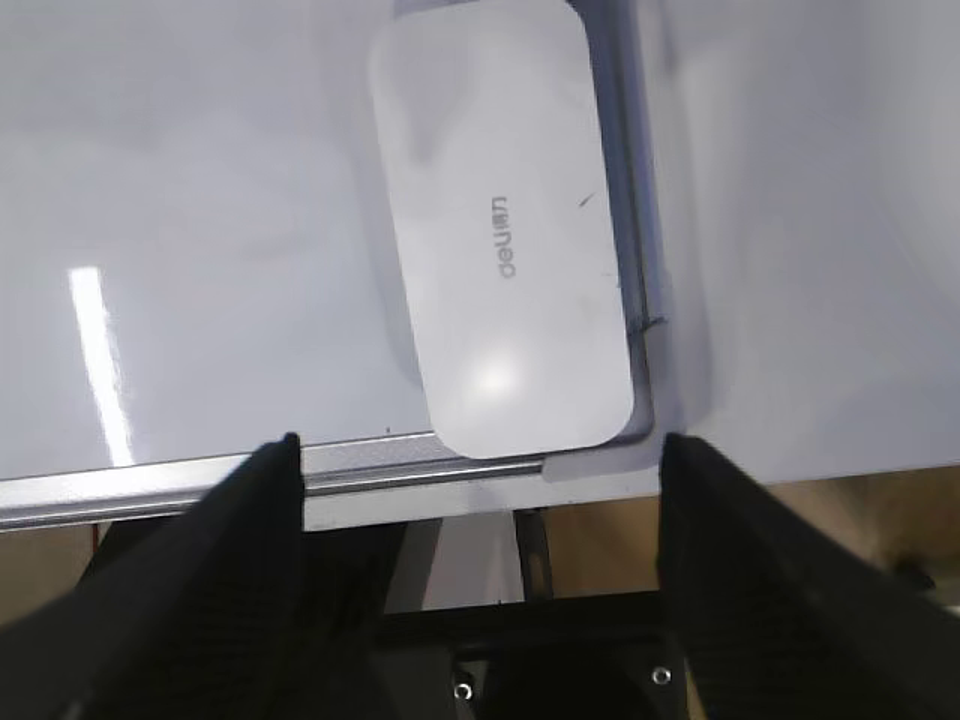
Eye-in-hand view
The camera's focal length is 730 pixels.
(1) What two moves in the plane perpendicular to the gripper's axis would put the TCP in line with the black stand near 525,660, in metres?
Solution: right: 0.019 metres and down: 0.148 metres
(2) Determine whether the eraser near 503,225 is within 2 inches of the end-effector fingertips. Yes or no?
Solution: no
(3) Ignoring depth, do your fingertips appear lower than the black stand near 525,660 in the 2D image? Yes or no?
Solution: no
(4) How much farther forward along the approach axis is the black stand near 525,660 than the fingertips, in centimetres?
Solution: 9.6 centimetres
